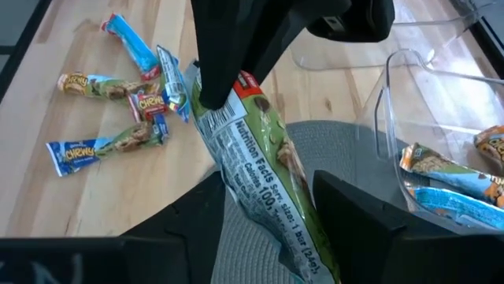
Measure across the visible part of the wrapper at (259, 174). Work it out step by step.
True size ≈ 2.9 cm
Endpoints: (229, 190), (297, 156)
Apparent size = sqrt((297 - 229)^2 + (190 - 156)^2) = 76 px
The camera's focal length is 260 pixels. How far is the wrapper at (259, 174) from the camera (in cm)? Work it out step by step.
Distance = focal length * true size / apparent size = 260 * 2.9 / 76 = 9.9 cm
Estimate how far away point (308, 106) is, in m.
0.355
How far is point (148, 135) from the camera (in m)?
0.306
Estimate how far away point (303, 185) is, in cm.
9.4
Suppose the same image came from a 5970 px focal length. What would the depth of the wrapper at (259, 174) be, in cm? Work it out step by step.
Distance = focal length * true size / apparent size = 5970 * 2.9 / 76 = 227.8 cm
